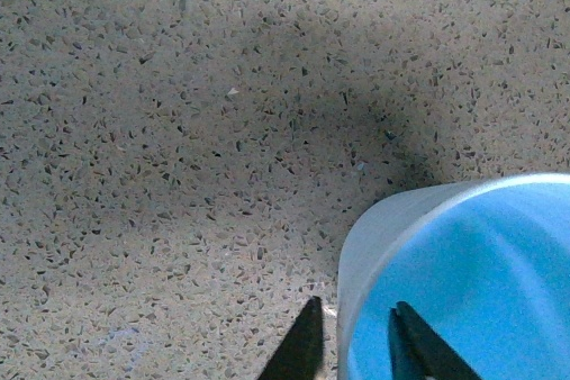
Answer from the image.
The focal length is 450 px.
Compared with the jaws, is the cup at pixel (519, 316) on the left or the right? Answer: right
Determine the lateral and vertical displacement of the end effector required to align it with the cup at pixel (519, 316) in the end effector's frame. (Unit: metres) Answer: Move the gripper 0.056 m to the right and 0.028 m down.
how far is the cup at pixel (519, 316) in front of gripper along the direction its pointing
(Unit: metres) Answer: The cup at pixel (519, 316): 0.030 m.
